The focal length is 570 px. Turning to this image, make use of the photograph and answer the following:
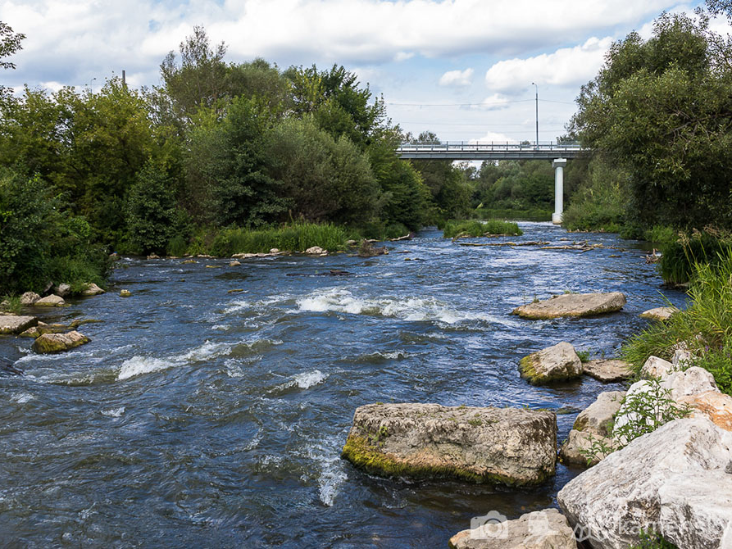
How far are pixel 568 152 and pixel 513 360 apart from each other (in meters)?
68.4

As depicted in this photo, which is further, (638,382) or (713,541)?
(638,382)

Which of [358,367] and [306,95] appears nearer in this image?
[358,367]

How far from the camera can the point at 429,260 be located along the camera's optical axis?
90.8 feet

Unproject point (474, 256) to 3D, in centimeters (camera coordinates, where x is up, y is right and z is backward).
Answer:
(94, 551, -2927)

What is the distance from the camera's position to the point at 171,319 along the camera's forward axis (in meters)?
14.8

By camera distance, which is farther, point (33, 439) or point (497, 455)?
point (33, 439)

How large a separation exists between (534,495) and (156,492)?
3.93m

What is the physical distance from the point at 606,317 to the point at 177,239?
87.5ft

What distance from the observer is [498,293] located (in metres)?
17.7

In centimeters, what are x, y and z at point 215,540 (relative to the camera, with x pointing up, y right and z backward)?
(-243, -138, -521)

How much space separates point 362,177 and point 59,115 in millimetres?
19732

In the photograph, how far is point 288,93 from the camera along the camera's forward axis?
53214mm

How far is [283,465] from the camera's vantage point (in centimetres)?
661

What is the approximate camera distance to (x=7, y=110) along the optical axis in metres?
22.3

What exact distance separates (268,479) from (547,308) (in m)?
9.91

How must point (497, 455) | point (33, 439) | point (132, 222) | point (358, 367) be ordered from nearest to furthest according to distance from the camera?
point (497, 455) < point (33, 439) < point (358, 367) < point (132, 222)

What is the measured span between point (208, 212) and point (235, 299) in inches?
792

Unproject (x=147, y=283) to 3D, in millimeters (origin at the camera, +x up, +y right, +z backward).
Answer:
(-359, -8376, -21815)

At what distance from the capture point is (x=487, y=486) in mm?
5974

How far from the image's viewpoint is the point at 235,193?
1385 inches

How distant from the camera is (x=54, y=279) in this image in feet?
61.6

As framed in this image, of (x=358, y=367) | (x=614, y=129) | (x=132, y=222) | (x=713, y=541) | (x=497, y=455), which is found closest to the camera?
(x=713, y=541)
